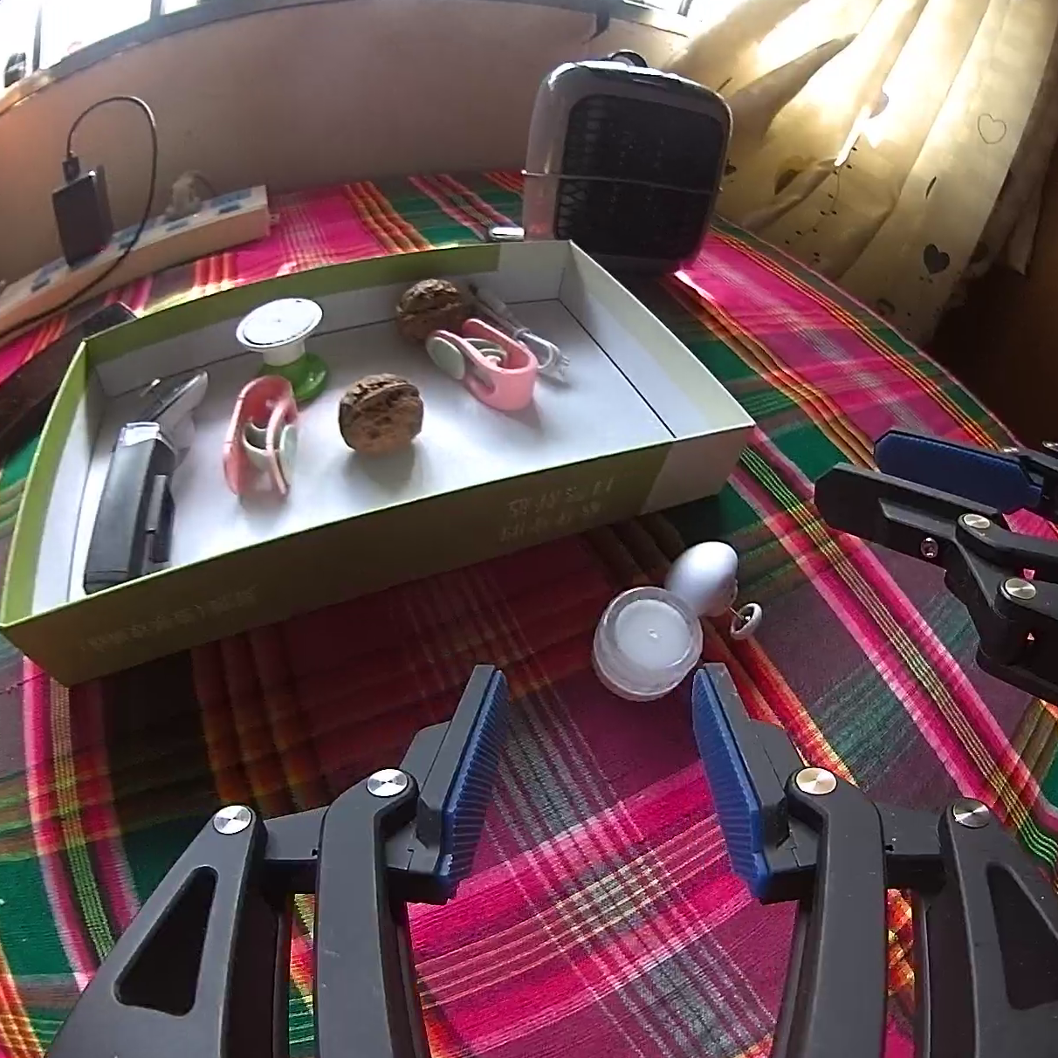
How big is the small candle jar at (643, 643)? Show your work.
True span: about 3.0 cm
Endpoints: (606, 687), (681, 601)
Apparent span = sqrt((681 - 606)^2 + (687 - 601)^2) = 114 px
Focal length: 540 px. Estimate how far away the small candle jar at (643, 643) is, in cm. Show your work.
Distance = focal length * true span / apparent span = 540 * 3.0 / 114 = 14.2 cm
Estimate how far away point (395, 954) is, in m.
0.046
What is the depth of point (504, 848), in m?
0.113
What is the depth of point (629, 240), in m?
0.283
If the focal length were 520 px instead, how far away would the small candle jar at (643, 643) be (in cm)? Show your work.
Distance = focal length * true span / apparent span = 520 * 3.0 / 114 = 13.7 cm
